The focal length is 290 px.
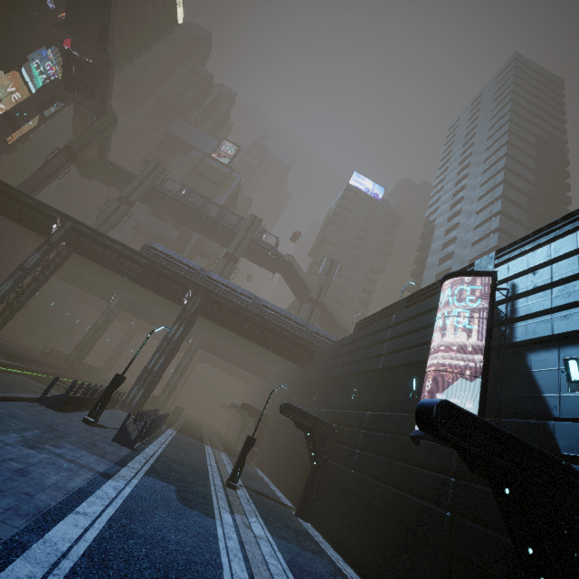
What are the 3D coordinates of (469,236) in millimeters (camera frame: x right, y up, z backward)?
(24929, 7347, -40188)

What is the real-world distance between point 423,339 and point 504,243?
2940 cm

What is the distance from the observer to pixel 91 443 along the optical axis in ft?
36.7

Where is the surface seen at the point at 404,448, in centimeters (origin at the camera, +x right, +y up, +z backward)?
(454, -625, -1139)

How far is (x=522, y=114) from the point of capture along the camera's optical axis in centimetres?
4766

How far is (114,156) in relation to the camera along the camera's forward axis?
7062 cm

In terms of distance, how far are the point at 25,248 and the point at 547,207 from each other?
2891 inches

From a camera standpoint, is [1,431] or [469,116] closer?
[1,431]

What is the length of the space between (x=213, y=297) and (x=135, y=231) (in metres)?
35.0

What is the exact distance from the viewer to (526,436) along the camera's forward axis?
7.57 metres

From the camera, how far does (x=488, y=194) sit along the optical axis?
134ft

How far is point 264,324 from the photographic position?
28.4m

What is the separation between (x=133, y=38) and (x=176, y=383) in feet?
202

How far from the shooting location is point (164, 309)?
42.4m

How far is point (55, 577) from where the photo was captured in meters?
4.21

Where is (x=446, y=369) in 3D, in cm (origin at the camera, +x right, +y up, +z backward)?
(635, -324, -1171)

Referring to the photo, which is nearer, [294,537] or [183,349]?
[294,537]

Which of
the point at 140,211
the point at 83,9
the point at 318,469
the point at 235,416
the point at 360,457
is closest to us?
the point at 360,457

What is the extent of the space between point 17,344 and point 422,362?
48.4 meters

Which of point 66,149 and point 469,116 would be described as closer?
point 66,149

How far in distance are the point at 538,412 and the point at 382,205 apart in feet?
242

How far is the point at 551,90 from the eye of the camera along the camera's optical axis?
181 feet

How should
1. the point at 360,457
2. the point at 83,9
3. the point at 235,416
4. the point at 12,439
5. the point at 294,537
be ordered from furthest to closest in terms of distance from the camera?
the point at 235,416 > the point at 83,9 > the point at 360,457 > the point at 294,537 > the point at 12,439
